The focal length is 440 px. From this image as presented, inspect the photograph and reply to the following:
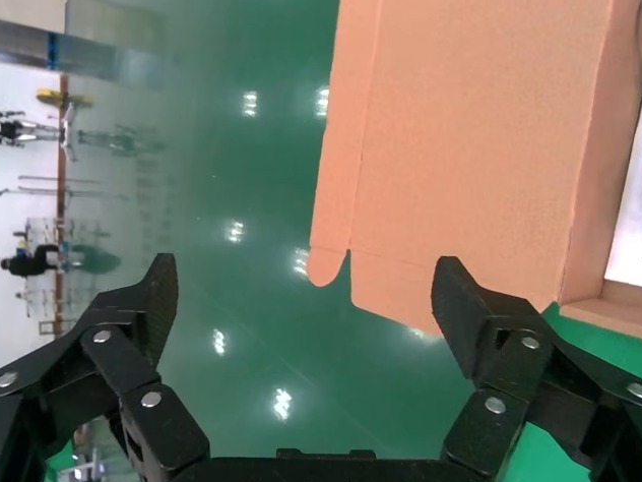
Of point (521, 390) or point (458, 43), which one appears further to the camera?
point (458, 43)

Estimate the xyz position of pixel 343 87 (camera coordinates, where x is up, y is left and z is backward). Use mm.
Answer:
(142, -20, -415)

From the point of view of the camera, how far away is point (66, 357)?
100mm

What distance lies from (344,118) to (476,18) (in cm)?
13.4

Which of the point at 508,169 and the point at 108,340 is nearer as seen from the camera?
the point at 108,340

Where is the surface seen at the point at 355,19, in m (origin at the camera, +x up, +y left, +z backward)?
(0.201, -0.030, -0.406)

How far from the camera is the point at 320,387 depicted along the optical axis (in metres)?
0.52

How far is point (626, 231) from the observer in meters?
0.28

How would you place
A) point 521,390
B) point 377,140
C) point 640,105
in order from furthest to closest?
1. point 377,140
2. point 640,105
3. point 521,390

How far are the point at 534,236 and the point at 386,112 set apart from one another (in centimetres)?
15.9

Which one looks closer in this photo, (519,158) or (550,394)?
(550,394)

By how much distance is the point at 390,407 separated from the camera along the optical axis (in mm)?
431

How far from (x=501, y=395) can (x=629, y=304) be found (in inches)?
9.22

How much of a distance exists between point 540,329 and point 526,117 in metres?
0.22

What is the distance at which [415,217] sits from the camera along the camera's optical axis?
1.188 ft

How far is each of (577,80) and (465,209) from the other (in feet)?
0.34

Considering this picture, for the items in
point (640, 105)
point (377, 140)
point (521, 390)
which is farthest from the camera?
point (377, 140)

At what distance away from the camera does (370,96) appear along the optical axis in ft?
1.29

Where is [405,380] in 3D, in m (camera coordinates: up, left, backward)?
(-0.129, -0.077, -0.416)

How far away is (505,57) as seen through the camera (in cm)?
30.9

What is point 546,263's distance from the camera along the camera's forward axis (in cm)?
28.9

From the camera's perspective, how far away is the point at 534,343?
4.52 inches

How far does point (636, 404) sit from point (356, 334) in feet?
1.24
